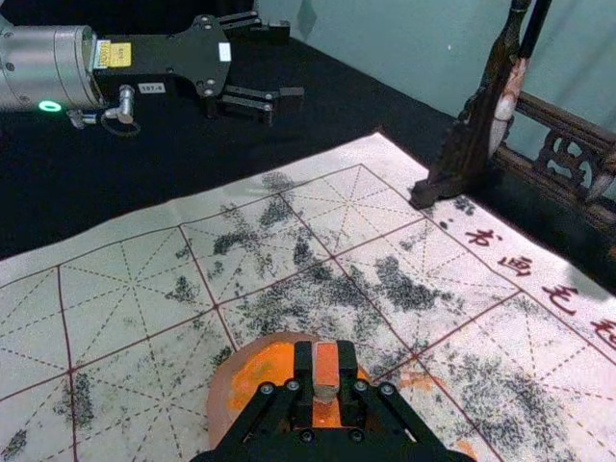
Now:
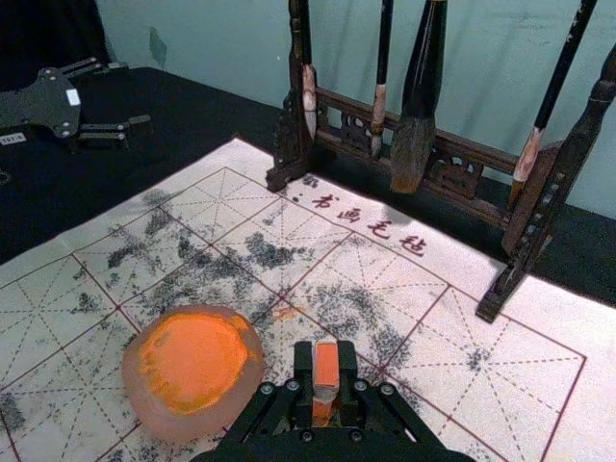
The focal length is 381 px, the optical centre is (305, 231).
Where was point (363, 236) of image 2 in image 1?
[535, 300]
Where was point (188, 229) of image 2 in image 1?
[308, 230]
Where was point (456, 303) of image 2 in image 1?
out of view
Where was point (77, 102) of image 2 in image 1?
[228, 59]
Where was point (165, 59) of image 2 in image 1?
[310, 30]
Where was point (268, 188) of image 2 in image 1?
[410, 202]
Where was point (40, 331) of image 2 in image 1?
[131, 309]
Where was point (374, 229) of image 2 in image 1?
[553, 295]
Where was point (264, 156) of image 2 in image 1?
[407, 160]
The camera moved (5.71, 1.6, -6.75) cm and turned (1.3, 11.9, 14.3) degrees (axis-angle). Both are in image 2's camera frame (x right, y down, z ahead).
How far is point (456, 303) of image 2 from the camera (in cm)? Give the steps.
Same point in image 1: out of view, so can't triangulate
Depth ≈ 29.7 cm
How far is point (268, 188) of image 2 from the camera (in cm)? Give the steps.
Same point in image 1: (410, 202)
Lens distortion: small
Without the rotation = (410, 202) rotated by (-1.3, -11.9, -14.3) degrees = (320, 197)
Disparity in x = 320 - 268 = 52 px
Pixels from centre = 320 - 305 = 15 px
Depth = (focal length * move right - pixels from centre * move ahead) / disparity = (381 * 5.71 - 15 * (-6.75)) / 52 = (2175.51 - (-101.25)) / 52 = 2276.76 / 52 = 43.8 cm
